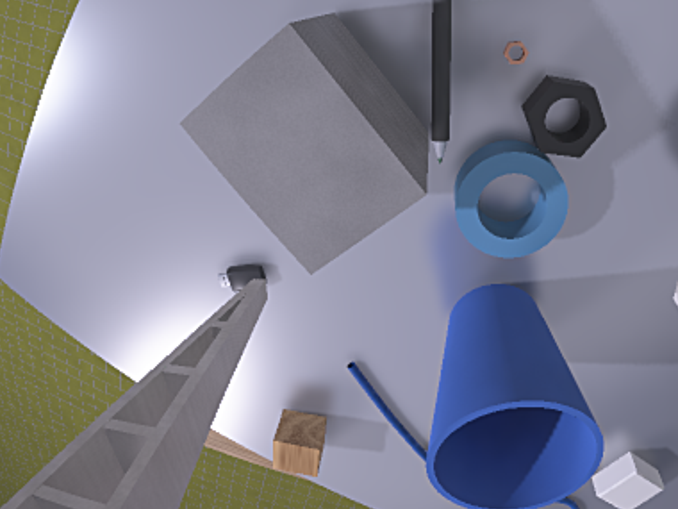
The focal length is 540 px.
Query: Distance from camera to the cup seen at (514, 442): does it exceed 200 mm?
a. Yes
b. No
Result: a. Yes
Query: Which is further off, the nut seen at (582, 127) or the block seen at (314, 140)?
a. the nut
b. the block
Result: a. the nut
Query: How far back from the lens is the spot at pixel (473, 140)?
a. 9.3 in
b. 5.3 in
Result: a. 9.3 in
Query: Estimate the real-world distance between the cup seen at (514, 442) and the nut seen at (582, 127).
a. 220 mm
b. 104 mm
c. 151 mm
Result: c. 151 mm
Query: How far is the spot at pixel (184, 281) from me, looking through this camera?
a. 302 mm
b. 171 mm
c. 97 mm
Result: a. 302 mm
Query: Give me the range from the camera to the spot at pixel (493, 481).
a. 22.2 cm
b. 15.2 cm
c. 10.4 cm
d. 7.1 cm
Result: a. 22.2 cm
